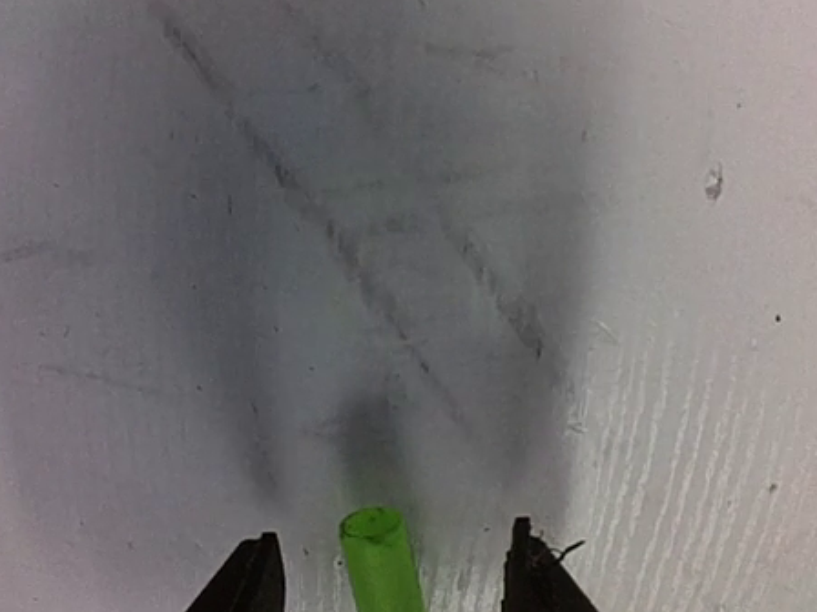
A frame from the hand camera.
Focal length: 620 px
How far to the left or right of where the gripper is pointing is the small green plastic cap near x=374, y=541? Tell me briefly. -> It's 0.004 meters to the left.
